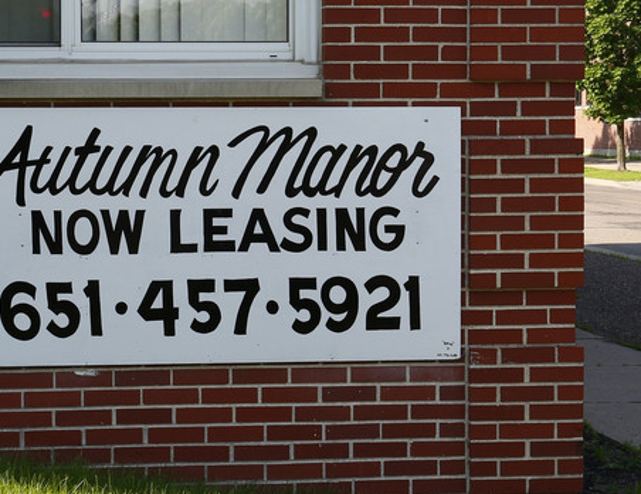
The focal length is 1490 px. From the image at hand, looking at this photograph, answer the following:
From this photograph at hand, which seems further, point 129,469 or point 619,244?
point 619,244

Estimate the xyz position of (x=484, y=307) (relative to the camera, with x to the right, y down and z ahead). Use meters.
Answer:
(0.65, 0.24, 5.97)

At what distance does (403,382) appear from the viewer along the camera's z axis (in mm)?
5951

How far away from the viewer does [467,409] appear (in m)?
5.97

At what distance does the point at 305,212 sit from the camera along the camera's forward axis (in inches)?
233

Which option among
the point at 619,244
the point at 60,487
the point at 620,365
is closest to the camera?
the point at 60,487

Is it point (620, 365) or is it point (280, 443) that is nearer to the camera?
point (280, 443)

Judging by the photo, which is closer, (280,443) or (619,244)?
(280,443)

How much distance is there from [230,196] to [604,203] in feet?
93.5

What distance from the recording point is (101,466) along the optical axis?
5791 millimetres

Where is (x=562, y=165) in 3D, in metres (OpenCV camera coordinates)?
(0.96, -0.32, 5.97)

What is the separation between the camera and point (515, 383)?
19.6ft

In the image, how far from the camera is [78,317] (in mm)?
5801

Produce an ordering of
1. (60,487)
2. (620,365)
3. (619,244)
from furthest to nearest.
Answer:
(619,244) > (620,365) > (60,487)

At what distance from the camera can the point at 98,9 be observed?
606 centimetres

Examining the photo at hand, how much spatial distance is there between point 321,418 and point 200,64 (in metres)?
1.49

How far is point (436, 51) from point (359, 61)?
12.1 inches

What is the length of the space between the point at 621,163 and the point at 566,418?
45.5 meters

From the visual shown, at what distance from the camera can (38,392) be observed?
5.77 m

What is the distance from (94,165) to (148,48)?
0.58 metres

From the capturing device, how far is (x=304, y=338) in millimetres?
5908

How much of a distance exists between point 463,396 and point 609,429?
2925 millimetres

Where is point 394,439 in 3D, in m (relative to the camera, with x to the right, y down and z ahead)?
(0.30, 0.77, 5.95)
